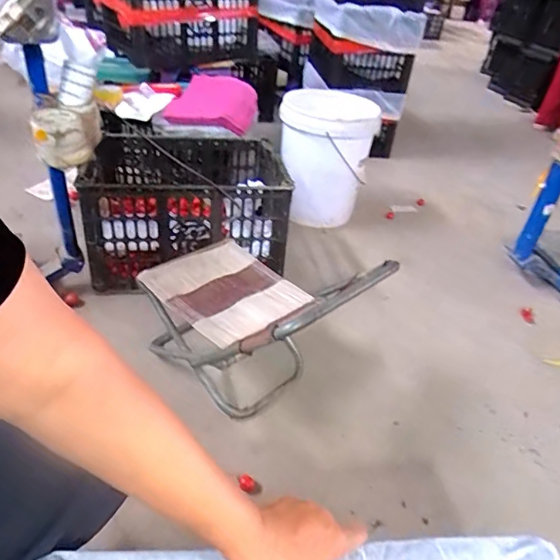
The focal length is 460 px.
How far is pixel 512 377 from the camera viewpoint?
1.039 meters

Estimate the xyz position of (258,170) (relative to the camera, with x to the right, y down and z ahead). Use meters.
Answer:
(-0.063, -0.312, 1.315)

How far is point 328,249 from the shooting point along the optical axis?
1431 mm

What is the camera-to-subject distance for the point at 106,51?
2.082m

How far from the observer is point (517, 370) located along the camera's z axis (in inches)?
41.96

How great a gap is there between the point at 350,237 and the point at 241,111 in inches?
21.63

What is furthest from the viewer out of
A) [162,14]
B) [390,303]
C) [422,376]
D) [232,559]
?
[162,14]

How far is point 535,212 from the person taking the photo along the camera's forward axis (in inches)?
49.11

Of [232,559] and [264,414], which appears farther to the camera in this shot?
[264,414]

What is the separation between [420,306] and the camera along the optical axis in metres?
1.245

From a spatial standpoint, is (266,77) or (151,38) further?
(266,77)

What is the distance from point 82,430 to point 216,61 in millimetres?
1611

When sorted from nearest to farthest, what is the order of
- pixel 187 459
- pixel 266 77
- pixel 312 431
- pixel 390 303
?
pixel 187 459
pixel 312 431
pixel 390 303
pixel 266 77

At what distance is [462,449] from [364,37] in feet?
4.800

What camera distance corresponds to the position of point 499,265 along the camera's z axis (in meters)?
1.372

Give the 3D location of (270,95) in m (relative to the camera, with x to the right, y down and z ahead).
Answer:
(-0.048, -0.927, 2.306)

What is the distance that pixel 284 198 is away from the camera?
3.478 feet

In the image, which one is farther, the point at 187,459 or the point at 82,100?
the point at 82,100

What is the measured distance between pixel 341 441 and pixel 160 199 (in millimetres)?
652

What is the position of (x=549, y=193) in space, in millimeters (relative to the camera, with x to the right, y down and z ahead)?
(702, -226, 1197)

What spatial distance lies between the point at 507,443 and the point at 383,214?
95.3 centimetres

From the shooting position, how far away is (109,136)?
4.188ft

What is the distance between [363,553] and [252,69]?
7.481 ft
